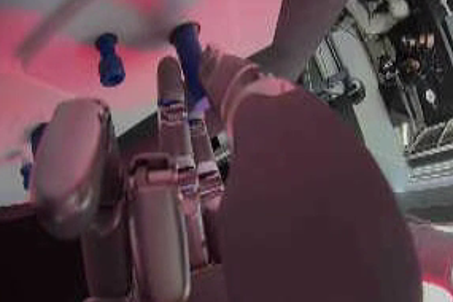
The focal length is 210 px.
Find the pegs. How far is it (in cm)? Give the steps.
Position in the image: (110, 56)
Edges: (107, 33), (113, 87)
Size in pixels = √((113 - 107)² + (87 - 33)²) = 54 px
Real size ≈ 2.3 cm
Depth = focal length · real size / size in pixels = 210 · 2.3 / 54 = 8.9 cm
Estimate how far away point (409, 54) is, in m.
2.12
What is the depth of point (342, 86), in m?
1.51
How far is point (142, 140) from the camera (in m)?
0.28
